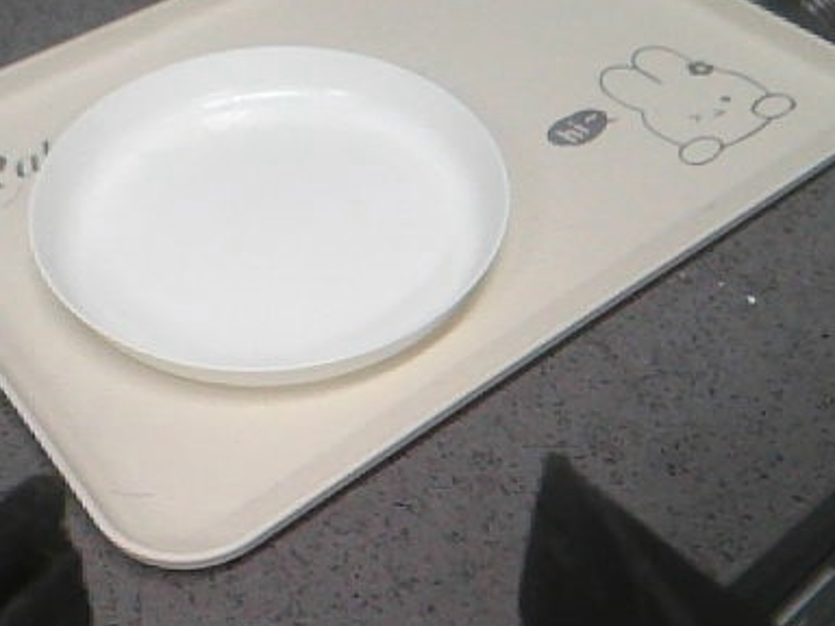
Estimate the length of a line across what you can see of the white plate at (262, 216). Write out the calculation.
True size ≈ 18.1 cm
Edge pixels: (31, 215), (507, 215)
Size in the image = 507 - 31 = 476 px
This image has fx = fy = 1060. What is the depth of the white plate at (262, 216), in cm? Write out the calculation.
Distance from the camera = focal length * true size / size in the image = 1060 * 18.1 / 476 = 40.3 cm
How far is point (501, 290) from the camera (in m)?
0.396
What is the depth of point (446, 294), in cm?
38.4
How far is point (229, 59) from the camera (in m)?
0.472
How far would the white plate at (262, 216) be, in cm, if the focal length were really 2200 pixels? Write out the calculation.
Distance from the camera = focal length * true size / size in the image = 2200 * 18.1 / 476 = 83.7 cm
